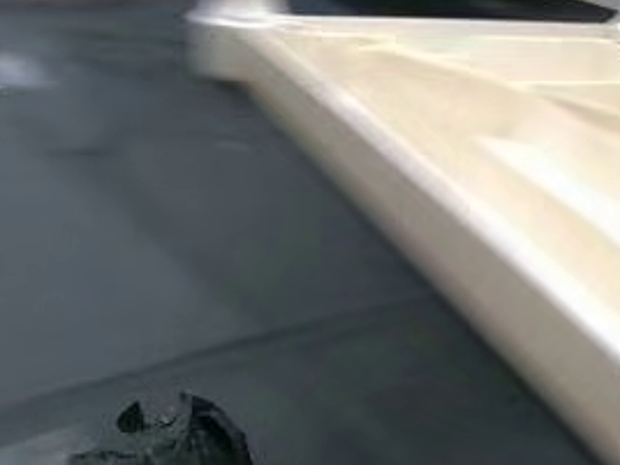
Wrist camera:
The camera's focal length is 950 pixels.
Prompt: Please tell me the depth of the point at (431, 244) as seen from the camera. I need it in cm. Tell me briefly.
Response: Estimated at 31.3 cm.

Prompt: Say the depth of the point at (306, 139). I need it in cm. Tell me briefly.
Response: Looks like 42.0 cm.

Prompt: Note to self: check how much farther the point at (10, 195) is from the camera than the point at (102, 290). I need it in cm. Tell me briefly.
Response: About 5.9 cm.

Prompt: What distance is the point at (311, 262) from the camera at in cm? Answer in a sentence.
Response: It's roughly 32.6 cm from the lens.

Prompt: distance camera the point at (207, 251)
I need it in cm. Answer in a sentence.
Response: The depth is 32.9 cm.

